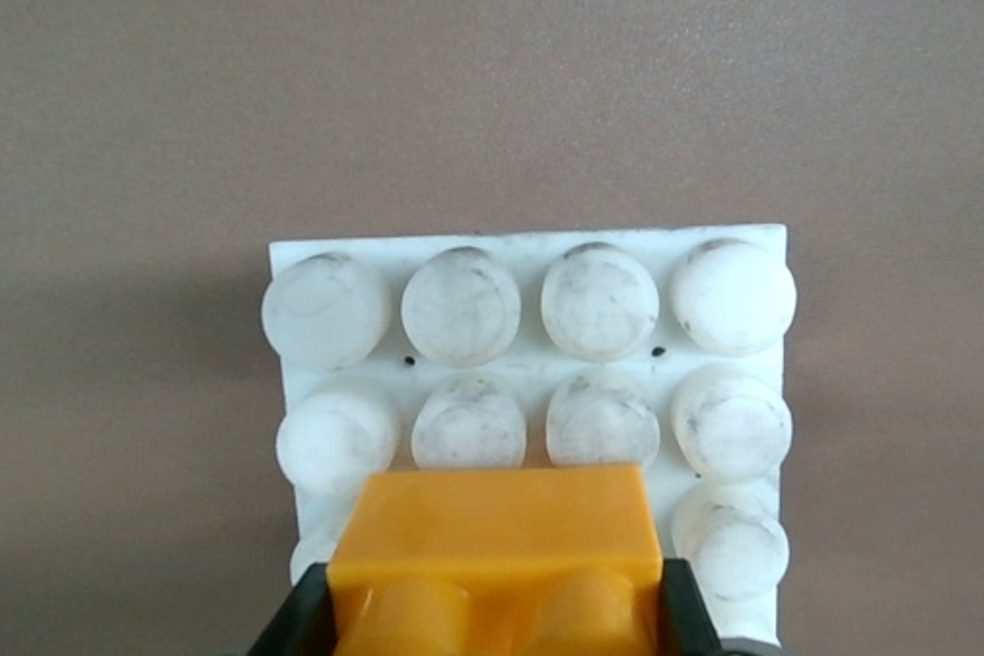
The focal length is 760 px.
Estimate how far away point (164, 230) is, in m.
0.189
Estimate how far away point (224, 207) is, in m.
0.188
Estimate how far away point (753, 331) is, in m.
0.173
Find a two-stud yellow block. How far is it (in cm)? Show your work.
Position in the image: (489, 583)
Opposite edges: (336, 618), (655, 608)
Size in pixels = sqrt((655 - 336)^2 + (618 - 608)^2) = 319 px
Actual size: about 5.9 cm
Depth = focal length * actual size / size in pixels = 760 * 5.9 / 319 = 14.1 cm
